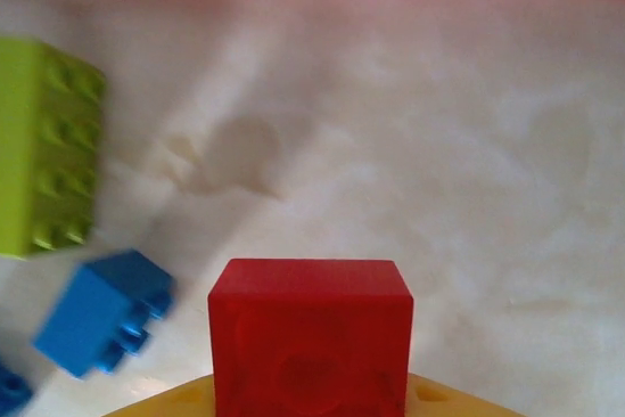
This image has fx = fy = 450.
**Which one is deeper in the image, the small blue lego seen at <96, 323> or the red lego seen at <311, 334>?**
the small blue lego

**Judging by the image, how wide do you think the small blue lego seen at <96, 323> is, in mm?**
41 millimeters

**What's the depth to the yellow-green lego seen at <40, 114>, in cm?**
12.9 centimeters

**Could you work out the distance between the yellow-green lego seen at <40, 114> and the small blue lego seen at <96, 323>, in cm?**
6.3 centimeters

